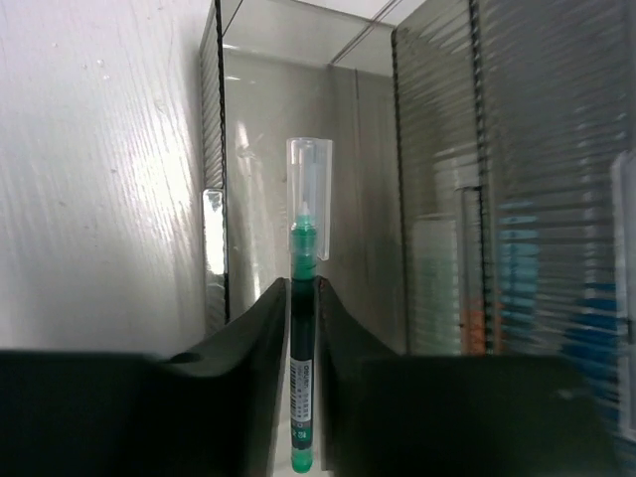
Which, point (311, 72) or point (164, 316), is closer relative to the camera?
point (164, 316)

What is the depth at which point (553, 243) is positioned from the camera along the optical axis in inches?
4.35

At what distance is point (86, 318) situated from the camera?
18.4 centimetres

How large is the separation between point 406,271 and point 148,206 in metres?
0.133

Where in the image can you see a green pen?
(303,249)

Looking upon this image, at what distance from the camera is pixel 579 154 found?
4.13 inches

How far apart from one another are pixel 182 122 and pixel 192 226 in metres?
0.054

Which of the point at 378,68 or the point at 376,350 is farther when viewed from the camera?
the point at 378,68

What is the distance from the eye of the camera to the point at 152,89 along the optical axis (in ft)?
0.645

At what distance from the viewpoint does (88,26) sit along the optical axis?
0.607 feet

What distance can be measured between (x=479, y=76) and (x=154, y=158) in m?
0.154

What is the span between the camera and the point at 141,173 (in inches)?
7.65

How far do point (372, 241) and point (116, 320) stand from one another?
15.0cm

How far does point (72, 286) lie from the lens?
0.181 meters

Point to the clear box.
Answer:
(437,119)

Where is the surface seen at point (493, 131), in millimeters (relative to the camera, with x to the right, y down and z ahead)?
(60, -39, 133)

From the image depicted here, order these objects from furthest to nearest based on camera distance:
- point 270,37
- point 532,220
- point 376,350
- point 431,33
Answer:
point 270,37, point 431,33, point 532,220, point 376,350

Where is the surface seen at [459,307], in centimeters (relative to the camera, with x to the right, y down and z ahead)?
(5.6, 2.5, 15.5)

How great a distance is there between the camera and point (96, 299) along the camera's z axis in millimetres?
186
